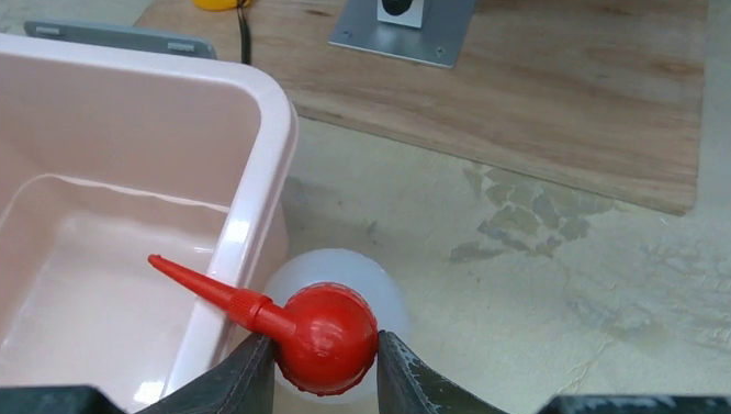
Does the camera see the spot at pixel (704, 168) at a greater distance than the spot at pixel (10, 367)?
Yes

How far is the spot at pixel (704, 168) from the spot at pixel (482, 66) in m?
0.164m

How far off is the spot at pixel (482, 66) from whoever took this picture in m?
0.364m

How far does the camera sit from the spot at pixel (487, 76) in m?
0.359m

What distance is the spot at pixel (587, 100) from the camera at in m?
0.346m

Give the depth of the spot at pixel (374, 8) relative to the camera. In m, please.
0.393m

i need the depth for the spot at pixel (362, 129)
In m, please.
0.349m

